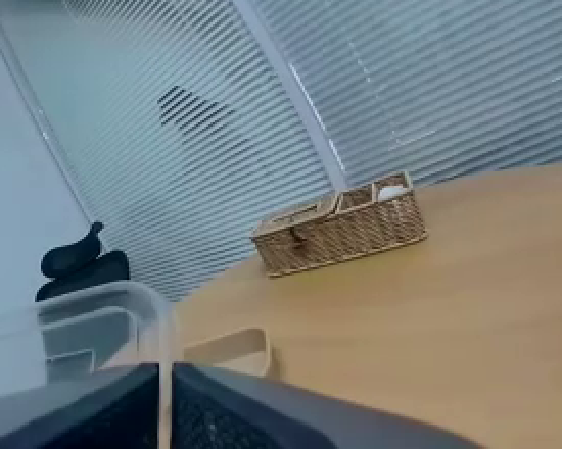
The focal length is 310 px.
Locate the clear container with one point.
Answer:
[62, 331]

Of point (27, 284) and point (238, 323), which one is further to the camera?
point (27, 284)

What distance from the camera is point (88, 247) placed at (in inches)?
39.37

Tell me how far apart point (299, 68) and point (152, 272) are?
39.97 inches

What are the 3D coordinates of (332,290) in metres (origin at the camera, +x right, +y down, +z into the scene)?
(0.087, 0.110, 0.539)

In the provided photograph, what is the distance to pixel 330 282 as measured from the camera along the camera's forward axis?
1.853ft

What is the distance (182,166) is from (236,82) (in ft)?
1.117

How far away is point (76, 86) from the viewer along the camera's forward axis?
991 millimetres

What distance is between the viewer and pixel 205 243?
1110 mm

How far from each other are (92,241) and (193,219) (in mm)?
394

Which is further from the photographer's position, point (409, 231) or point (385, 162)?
point (385, 162)

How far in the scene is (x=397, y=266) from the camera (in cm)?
52.5

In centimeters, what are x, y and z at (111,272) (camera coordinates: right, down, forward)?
(-57.6, 17.9, 95.8)

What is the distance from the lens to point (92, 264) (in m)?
0.995

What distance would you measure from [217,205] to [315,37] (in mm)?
585

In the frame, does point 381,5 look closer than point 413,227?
No

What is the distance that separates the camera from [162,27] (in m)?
0.806

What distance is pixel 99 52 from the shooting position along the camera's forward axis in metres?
0.898
